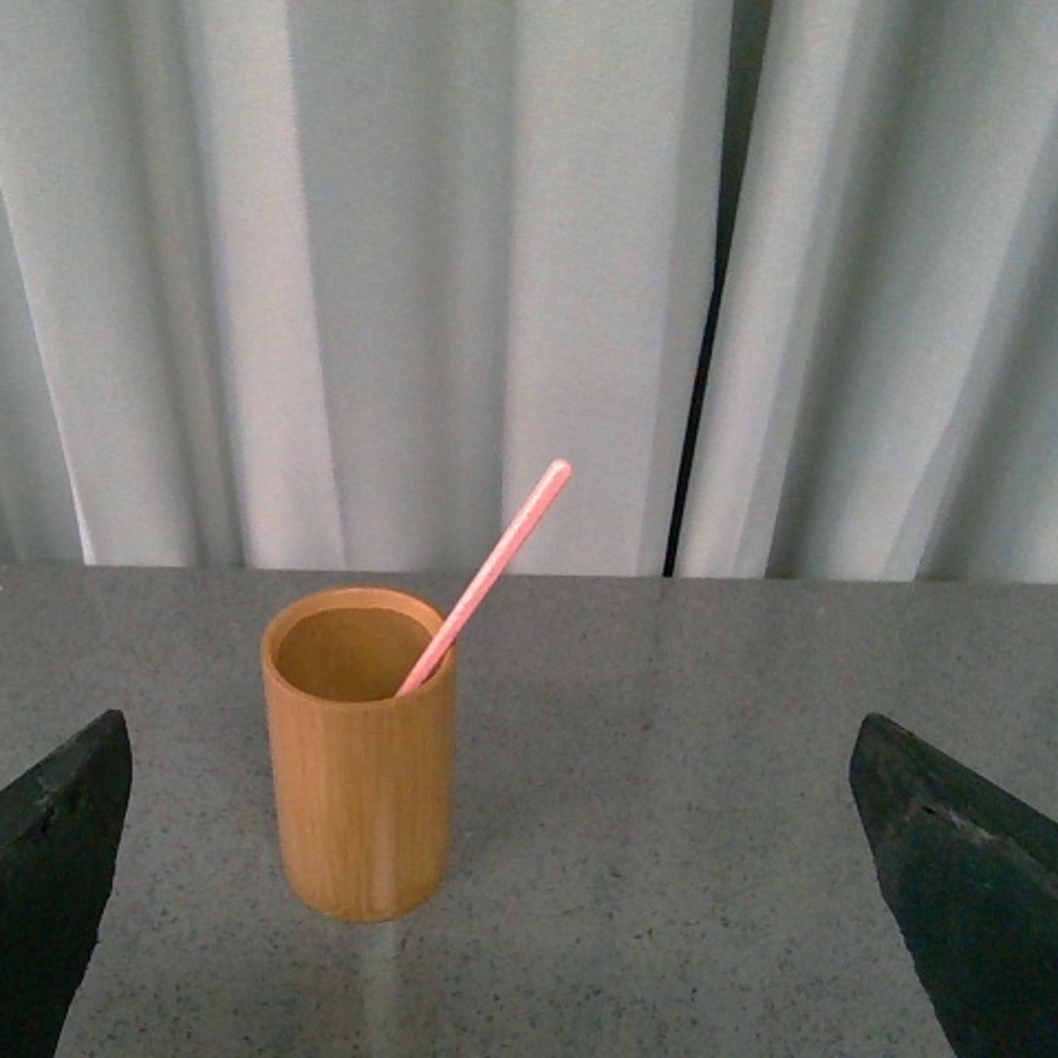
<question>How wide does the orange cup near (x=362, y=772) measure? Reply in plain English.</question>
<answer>Around 0.074 m, I'd say.</answer>
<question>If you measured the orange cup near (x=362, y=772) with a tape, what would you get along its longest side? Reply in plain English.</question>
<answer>It's 0.148 m long.</answer>
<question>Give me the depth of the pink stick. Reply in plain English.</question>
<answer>0.318 m.</answer>
